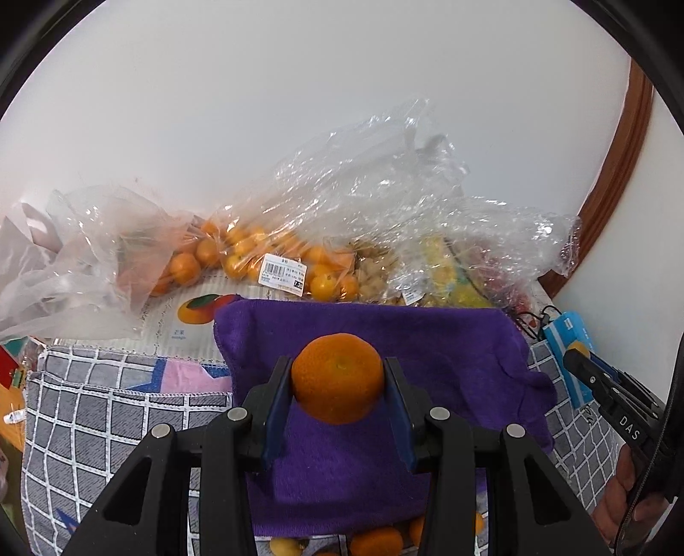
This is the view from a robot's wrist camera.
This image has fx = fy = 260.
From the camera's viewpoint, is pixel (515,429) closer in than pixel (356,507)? Yes.
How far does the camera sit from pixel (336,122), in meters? Depth: 0.259 meters.
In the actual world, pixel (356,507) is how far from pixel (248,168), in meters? Straight line: 0.373 meters.
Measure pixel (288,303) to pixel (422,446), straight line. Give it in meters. Straight line: 0.205 meters.
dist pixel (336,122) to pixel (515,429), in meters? Roughly 0.320 meters.
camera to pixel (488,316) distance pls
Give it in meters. Depth: 0.310 meters.
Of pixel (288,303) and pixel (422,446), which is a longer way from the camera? Probably pixel (288,303).
